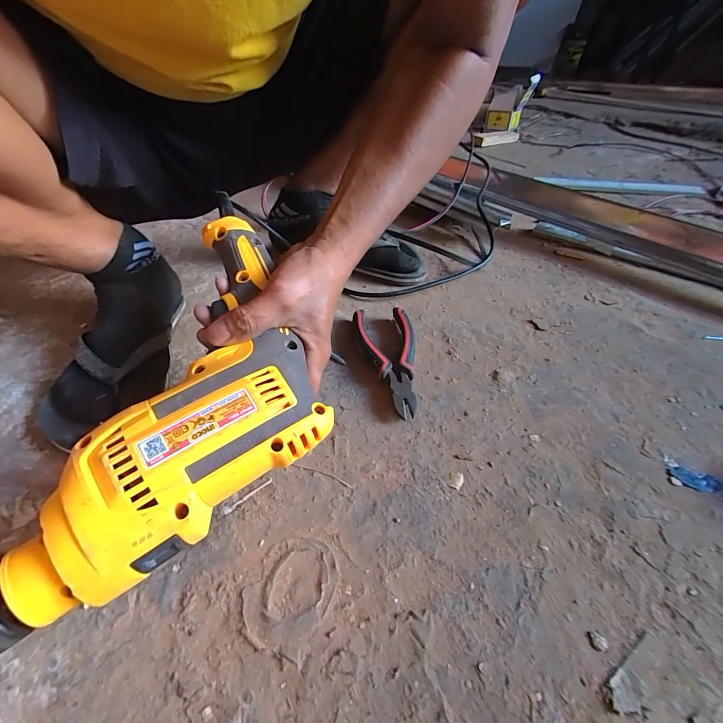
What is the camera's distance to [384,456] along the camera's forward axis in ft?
0.95

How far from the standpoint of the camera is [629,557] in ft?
0.75

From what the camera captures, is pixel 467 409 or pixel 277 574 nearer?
pixel 277 574

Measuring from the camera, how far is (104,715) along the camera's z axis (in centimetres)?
17.3

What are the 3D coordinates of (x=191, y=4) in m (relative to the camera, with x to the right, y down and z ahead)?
(-0.086, -0.179, 0.172)

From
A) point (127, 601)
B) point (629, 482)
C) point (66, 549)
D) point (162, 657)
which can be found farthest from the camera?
point (629, 482)

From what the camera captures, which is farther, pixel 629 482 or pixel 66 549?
pixel 629 482

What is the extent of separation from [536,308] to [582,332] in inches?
2.54

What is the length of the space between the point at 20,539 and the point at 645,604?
41.3 cm

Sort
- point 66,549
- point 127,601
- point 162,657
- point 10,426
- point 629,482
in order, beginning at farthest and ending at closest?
point 10,426, point 629,482, point 127,601, point 162,657, point 66,549

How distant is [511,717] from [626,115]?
1.78 meters

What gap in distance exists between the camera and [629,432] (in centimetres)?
30.7

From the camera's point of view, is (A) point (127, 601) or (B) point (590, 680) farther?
(A) point (127, 601)

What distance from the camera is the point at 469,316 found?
432 millimetres

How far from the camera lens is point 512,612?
0.20m

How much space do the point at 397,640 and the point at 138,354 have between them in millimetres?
308

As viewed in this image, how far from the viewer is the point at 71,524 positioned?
0.17 m

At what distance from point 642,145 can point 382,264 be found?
1110 millimetres

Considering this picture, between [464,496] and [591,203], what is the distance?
570 mm

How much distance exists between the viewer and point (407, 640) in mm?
196

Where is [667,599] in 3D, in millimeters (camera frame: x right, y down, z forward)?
(189, 147, 212)

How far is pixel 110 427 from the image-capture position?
19.5 centimetres

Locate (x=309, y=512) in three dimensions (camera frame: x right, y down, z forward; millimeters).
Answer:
(-39, 112, 254)
